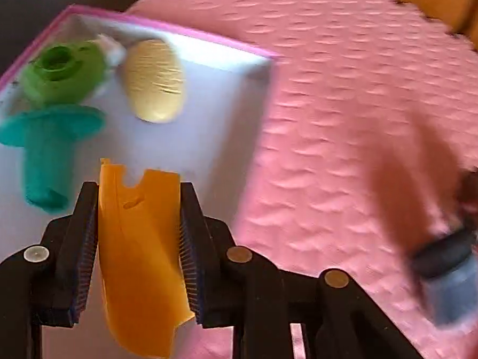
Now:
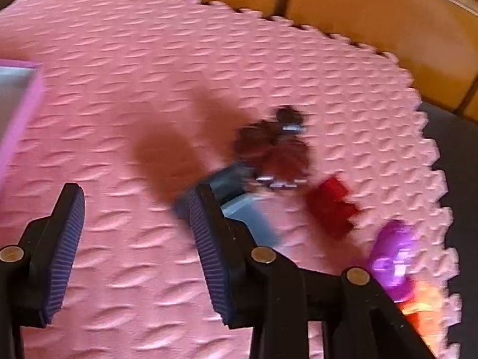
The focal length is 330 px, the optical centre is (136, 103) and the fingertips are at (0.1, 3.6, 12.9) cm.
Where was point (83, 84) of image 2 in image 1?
[308, 84]
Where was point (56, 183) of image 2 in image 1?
[298, 211]
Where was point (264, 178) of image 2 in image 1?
out of view
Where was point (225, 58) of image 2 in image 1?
[430, 78]
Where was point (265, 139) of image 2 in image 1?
out of view
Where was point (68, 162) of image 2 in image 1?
[309, 185]
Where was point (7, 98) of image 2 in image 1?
[235, 89]
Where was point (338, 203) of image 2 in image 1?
out of view
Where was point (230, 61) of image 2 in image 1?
[435, 83]
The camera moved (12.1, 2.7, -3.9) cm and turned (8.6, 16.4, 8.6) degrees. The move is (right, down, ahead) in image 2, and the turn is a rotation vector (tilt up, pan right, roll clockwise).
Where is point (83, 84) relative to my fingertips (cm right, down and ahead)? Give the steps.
Match in image 1: (308, 84)
Lens distortion: too large to triangulate
Estimated depth ≈ 32.3 cm
Right of the camera = (x - centre x) × depth / focal length = (83 - 136) × 32.3 / 330 = -5.2 cm
Down from the camera = (y - centre y) × depth / focal length = (84 - 103) × 32.3 / 330 = -1.9 cm
From the fingertips = (right, down, depth) - fingertips = (-5.2, -1.9, 32.3) - (0.1, 3.6, 12.9) = (-5.3, -5.5, 19.4) cm
Between the fingers? no
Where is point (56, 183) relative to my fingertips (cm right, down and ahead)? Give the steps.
Match in image 1: (298, 211)
Lens distortion: too large to triangulate
Estimated depth ≈ 24.1 cm
Right of the camera ≈ -6.1 cm
Down from the camera ≈ 6.0 cm
From the fingertips = (right, down, depth) - fingertips = (-6.1, 6.0, 24.1) - (0.1, 3.6, 12.9) = (-6.2, 2.4, 11.2) cm
Between the fingers? no
